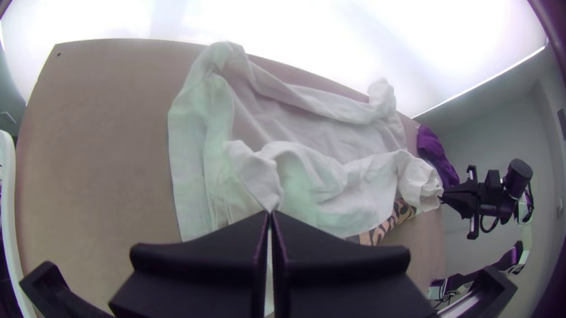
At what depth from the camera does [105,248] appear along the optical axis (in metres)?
0.134

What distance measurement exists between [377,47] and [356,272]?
690 mm

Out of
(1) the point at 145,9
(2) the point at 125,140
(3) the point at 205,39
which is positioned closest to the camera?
(2) the point at 125,140

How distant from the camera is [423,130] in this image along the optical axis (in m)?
0.629

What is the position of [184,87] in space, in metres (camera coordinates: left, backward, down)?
(0.095, -0.206, -0.086)

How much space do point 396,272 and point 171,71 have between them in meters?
0.280

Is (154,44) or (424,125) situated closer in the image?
(154,44)

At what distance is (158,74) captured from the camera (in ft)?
0.690

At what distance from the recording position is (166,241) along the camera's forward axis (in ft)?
0.556

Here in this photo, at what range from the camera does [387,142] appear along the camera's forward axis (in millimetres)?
441

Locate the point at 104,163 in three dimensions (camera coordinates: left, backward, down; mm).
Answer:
(166, -156, 0)

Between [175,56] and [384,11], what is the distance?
0.507 m

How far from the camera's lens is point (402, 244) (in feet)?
1.251

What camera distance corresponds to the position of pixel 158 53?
0.216 meters

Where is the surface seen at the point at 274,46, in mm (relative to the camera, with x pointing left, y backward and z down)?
(-15, -473, -306)

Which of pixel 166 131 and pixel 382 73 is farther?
pixel 382 73

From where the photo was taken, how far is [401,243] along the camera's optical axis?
0.379 meters

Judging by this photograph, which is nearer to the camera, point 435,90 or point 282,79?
point 282,79

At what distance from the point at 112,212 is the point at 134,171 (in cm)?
4.8

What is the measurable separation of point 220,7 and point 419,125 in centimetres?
88.0

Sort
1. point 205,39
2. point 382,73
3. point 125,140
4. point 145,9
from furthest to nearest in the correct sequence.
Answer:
point 382,73 > point 205,39 > point 145,9 > point 125,140

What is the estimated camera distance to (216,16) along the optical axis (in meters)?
0.343

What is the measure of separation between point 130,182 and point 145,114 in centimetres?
7.7
